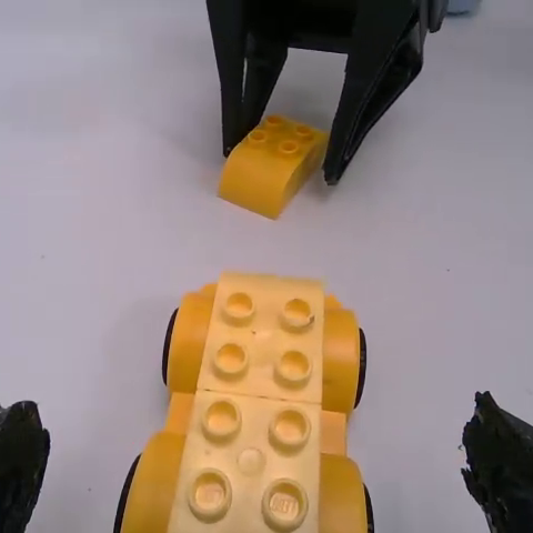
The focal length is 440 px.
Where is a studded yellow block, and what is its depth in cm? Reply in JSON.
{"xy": [267, 169], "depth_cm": 19.6}
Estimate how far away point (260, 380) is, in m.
0.110
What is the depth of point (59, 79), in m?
0.279
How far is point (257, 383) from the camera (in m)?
0.110
